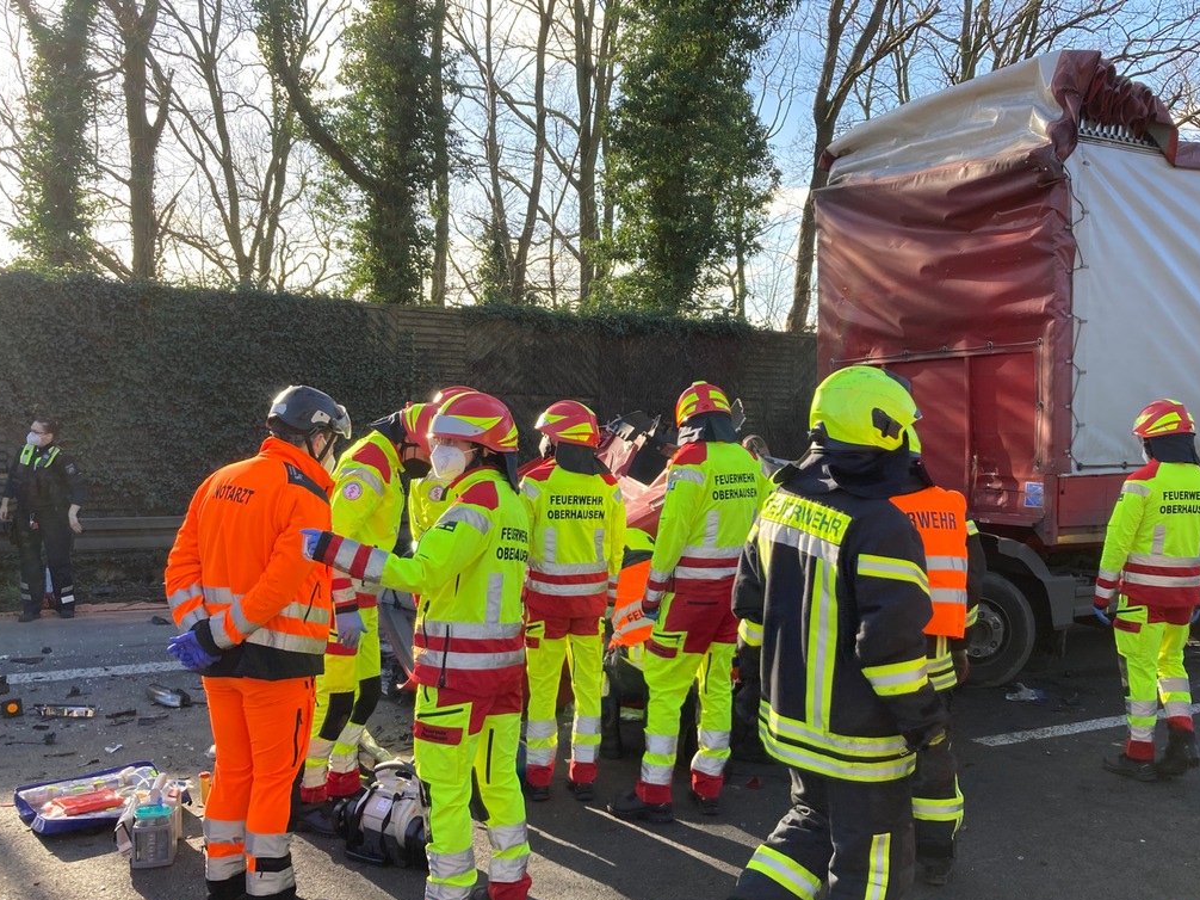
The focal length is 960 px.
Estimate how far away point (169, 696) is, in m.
6.652
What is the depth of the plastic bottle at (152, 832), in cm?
413.3
